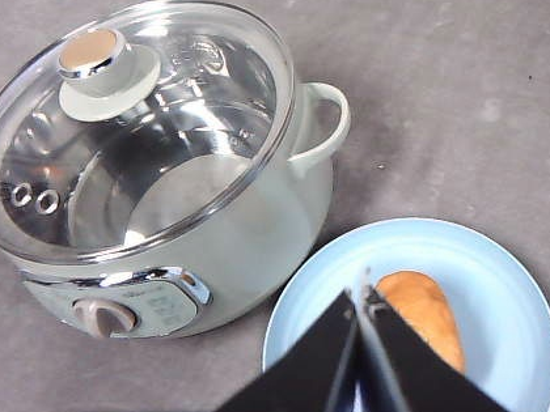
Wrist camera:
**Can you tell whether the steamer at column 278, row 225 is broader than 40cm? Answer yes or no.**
No

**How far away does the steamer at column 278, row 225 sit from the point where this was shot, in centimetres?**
41.2

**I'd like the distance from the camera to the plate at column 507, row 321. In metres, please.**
0.423

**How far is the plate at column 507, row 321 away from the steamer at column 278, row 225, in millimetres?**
177

